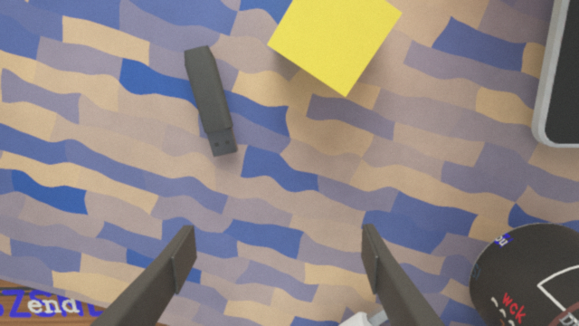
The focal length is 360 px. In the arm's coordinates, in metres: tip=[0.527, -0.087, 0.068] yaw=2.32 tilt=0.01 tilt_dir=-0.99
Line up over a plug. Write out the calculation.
Plug: pixel (210, 100)
Spot straight below the gripper: (280, 222)
Error right in the picture ≈ -0.031 m
Error up in the picture ≈ 0.065 m
Picture right, in the arm's axes = (cos(yaw), sin(yaw)) = (cos(2.32), sin(2.32)) = (-0.681, 0.732)
Picture up, in the arm's axes = (-sin(yaw), cos(yaw)) = (-0.732, -0.681)
Move = error right * picture right + error up * picture up = -0.031 * (-0.681, 0.732) + 0.065 * (-0.732, -0.681) = (-0.026, -0.067) m
Goal = tip + move = (0.527, -0.087) + (-0.026, -0.067) = (0.501, -0.154) m
Length of the move = sqrt((-0.026)^2 + (-0.067)^2) = 0.072 m
Already lined up (within 0.02 m)? 0.072 >= 0.02, so no
